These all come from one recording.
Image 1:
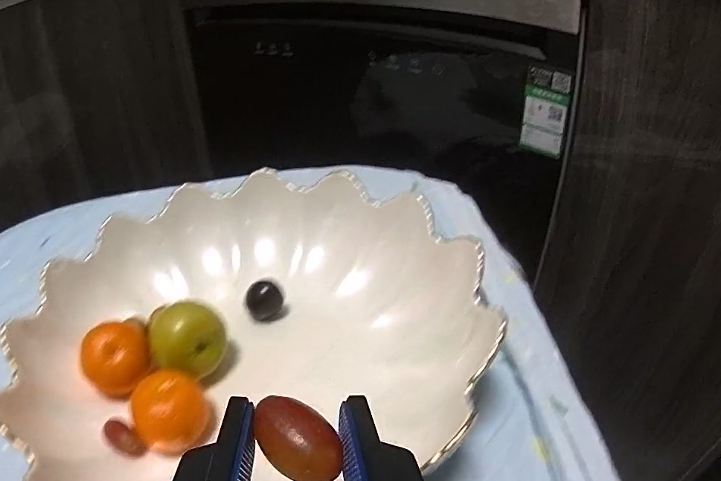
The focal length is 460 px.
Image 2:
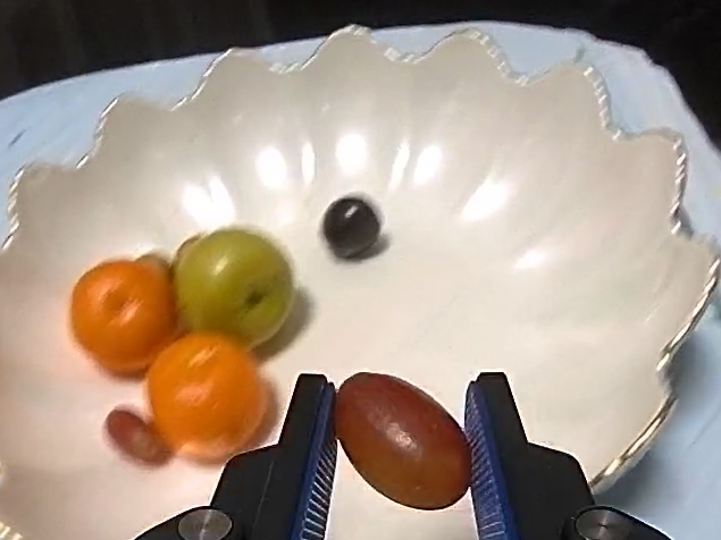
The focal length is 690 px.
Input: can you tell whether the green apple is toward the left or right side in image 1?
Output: Left.
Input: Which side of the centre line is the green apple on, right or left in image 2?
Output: Left.
